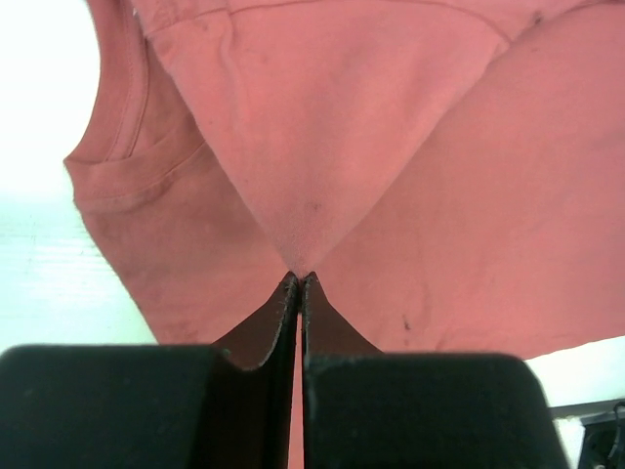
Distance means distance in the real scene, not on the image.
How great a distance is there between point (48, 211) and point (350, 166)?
170 mm

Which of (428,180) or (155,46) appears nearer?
(155,46)

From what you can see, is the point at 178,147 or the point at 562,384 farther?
the point at 562,384

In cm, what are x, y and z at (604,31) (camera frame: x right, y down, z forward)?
(21.7, -15.6, 28.7)

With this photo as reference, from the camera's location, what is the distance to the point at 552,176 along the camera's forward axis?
297mm

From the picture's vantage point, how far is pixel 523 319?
0.31 m

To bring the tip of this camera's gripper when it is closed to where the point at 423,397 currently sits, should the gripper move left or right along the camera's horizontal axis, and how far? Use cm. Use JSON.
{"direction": "right", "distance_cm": 1.7}

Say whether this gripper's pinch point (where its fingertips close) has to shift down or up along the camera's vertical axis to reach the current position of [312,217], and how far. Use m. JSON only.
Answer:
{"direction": "up", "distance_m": 0.035}

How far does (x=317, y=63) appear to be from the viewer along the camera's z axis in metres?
0.21

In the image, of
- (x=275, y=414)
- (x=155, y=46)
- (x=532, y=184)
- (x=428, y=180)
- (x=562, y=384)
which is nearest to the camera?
(x=275, y=414)

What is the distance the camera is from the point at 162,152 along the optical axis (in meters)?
0.22

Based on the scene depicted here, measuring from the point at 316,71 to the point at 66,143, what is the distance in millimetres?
144

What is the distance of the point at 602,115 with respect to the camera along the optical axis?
300 millimetres

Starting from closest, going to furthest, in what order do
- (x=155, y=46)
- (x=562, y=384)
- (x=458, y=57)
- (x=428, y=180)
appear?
(x=155, y=46) → (x=458, y=57) → (x=428, y=180) → (x=562, y=384)

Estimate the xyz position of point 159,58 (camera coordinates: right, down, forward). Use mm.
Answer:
(-85, -96, 201)

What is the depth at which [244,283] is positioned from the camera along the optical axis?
0.24 m

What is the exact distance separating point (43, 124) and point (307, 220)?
151 millimetres

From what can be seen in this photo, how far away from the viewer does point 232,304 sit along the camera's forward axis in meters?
0.24

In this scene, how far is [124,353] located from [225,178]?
20.5cm

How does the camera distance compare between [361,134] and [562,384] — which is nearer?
[361,134]

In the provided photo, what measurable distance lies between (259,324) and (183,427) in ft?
0.21

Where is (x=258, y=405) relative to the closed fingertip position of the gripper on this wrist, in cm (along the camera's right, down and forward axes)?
(-0.2, 0.3, -8.6)

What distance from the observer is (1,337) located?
215 mm

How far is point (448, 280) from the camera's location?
0.944 feet

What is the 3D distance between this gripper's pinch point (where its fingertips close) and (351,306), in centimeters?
12.7

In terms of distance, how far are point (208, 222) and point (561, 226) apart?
276 mm

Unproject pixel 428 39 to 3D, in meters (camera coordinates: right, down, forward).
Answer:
(0.066, -0.120, 0.229)
